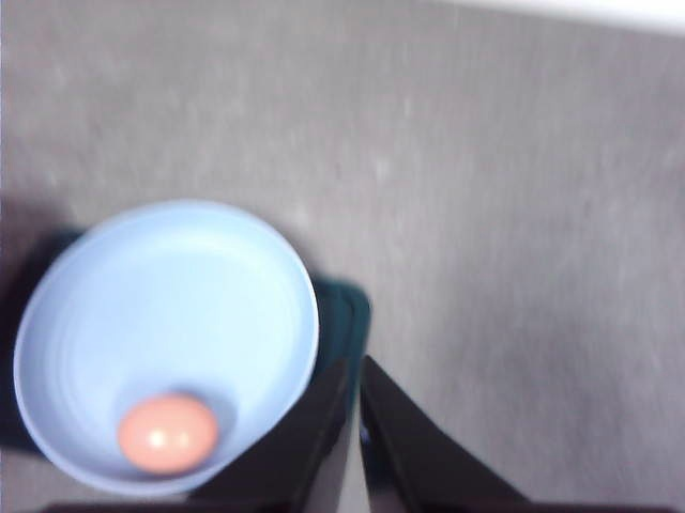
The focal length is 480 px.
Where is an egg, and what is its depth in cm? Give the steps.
Location: (167, 433)
Endpoints: (118, 433), (217, 433)
Span in pixels = 217 - 118 = 99 px
True span ≈ 5.7 cm
Depth = focal length · true span / span in pixels = 480 · 5.7 / 99 = 27.6 cm
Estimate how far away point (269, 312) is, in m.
0.364
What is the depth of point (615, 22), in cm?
59.1
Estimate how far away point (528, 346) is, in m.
0.373
